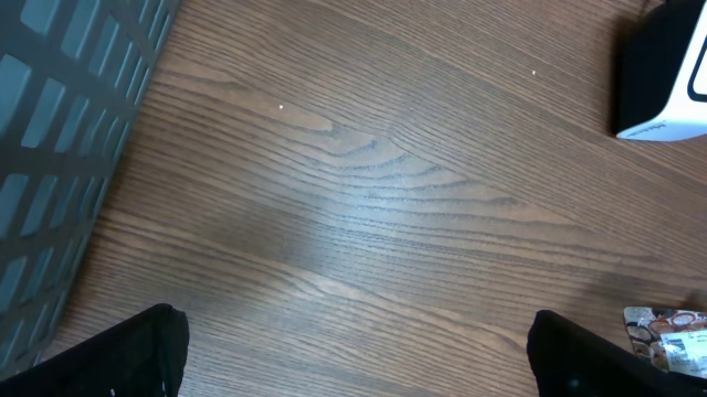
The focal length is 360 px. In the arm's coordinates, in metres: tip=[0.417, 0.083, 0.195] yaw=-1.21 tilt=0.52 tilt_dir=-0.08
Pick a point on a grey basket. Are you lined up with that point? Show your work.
Grey basket: at (80, 44)
Where the gripper would land: (294, 242)
Gap right in the picture: about -0.092 m
Gap up in the picture: about 0.093 m
Picture right, in the arm's axes = (cos(yaw), sin(yaw)) = (cos(-1.21), sin(-1.21)) = (0.353, -0.936)
Picture up, in the arm's axes = (-sin(yaw), cos(yaw)) = (0.936, 0.353)
Move = gap right * picture right + gap up * picture up = -0.092 * (0.353, -0.936) + 0.093 * (0.936, 0.353) = (0.055, 0.119) m
Goal = tip + move = (0.417, 0.083) + (0.055, 0.119) = (0.472, 0.202) m
Length of the move = sqrt(0.055^2 + 0.119^2) = 0.131 m
Lined up (within 0.02 m)? 0.131 >= 0.02, so no
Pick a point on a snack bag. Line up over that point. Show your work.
Snack bag: at (666, 330)
Where the gripper would land: (294, 242)
Gap right in the picture: about 0.361 m
Gap up in the picture: about -0.091 m
Picture right, in the arm's axes = (cos(yaw), sin(yaw)) = (cos(-1.21), sin(-1.21)) = (0.353, -0.936)
Picture up, in the arm's axes = (-sin(yaw), cos(yaw)) = (0.936, 0.353)
Move = gap right * picture right + gap up * picture up = 0.361 * (0.353, -0.936) + (-0.091) * (0.936, 0.353) = (0.042, -0.370) m
Goal = tip + move = (0.417, 0.083) + (0.042, -0.370) = (0.459, -0.287) m
Length of the move = sqrt(0.042^2 + (-0.370)^2) = 0.372 m
Lined up before the move (within 0.02 m)? 0.372 >= 0.02, so no
